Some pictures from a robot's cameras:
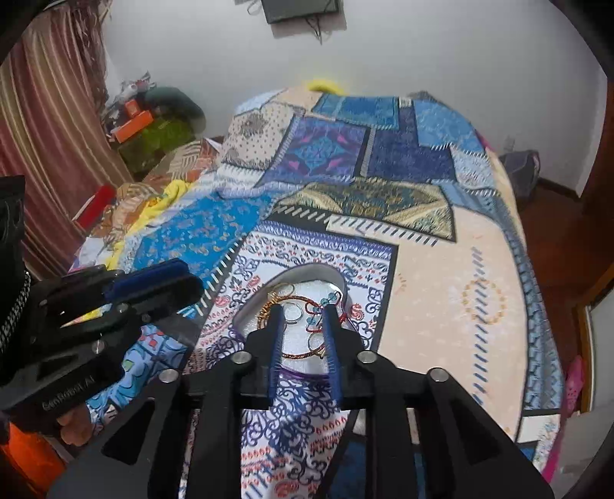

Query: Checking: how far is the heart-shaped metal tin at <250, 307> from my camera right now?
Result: 18.8 cm
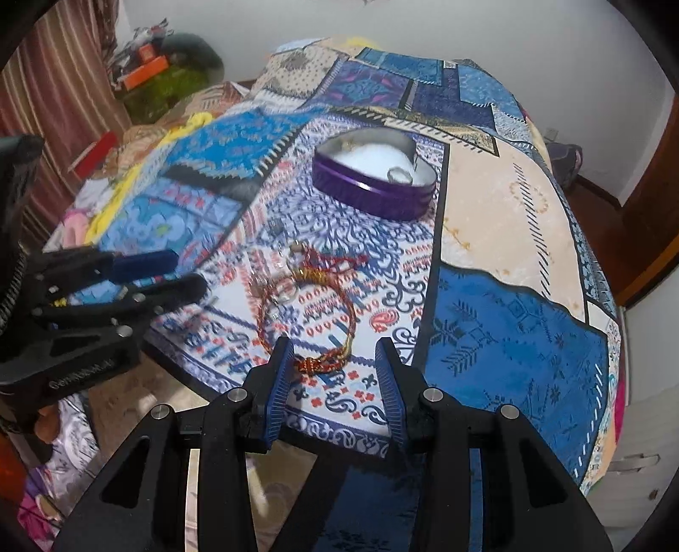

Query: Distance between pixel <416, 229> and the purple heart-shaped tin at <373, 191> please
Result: 4.3 cm
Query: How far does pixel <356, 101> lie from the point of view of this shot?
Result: 45.0 cm
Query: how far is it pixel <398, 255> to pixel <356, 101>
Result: 45.3 cm
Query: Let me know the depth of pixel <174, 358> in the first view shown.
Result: 20.1 cm
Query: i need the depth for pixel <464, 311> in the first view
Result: 18.4 cm
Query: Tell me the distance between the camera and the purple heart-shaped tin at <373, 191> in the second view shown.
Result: 18.0 cm
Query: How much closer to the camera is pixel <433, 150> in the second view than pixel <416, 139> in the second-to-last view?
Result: 23.2 cm
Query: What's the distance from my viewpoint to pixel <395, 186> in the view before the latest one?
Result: 35.3 cm
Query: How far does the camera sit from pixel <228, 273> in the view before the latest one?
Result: 25.4 cm
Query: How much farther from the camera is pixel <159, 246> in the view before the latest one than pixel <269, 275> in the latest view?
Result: 14.1 cm
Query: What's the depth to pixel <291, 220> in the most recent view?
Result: 19.2 cm
